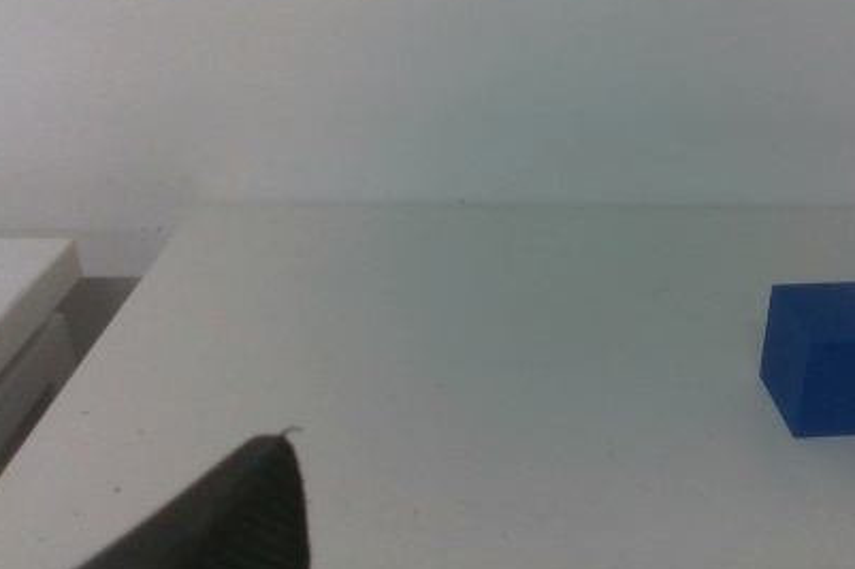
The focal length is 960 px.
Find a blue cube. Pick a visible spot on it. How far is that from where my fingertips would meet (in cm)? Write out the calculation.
Where the fingertips would meet: at (598, 501), depth ~ 11.9 cm
Blue cube: at (845, 342), depth ~ 40.7 cm
Forward = object depth - fingertip depth = 40.7 - 11.9 = 28.8 cm
Right of the fingertips ~ 11.3 cm
Down from the fingertips ~ 0.8 cm
Straight-line distance = sqrt(forward**2 + right**2 + down**2) = sqrt(28.8**2 + 11.3**2 + 0.8**2) = 30.9 cm
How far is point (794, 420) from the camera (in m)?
0.431
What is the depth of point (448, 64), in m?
0.601
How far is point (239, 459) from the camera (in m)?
0.109
